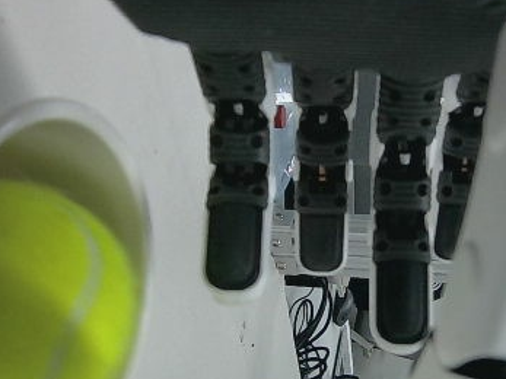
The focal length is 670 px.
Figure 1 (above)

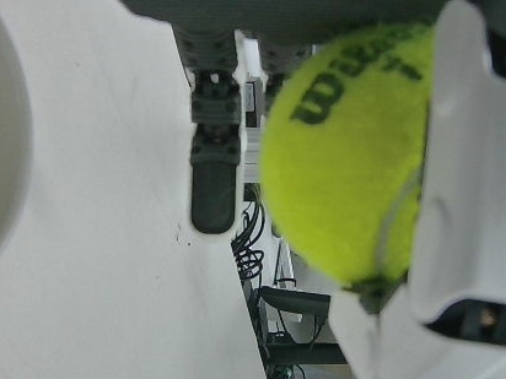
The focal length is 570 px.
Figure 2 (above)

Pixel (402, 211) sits 10 cm from the camera.
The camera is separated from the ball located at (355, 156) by 10 cm.
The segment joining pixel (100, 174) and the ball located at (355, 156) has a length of 36 cm.
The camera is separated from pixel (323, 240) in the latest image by 11 cm.
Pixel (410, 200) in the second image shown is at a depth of 10 cm.
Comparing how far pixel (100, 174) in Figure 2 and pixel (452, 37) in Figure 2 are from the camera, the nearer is pixel (452, 37) in Figure 2.
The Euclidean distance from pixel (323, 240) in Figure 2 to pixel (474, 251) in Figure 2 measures 4 cm.
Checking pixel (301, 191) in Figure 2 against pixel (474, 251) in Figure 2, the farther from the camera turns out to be pixel (301, 191) in Figure 2.
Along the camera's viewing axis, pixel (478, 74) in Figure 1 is 15 cm out.
